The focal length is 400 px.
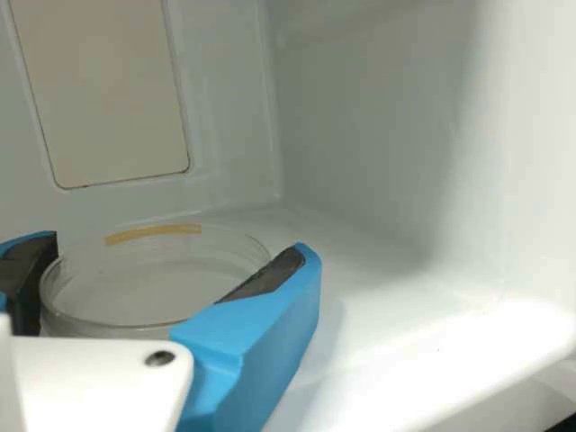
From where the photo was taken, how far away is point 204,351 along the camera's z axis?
0.226 ft

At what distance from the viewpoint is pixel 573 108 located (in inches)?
4.17

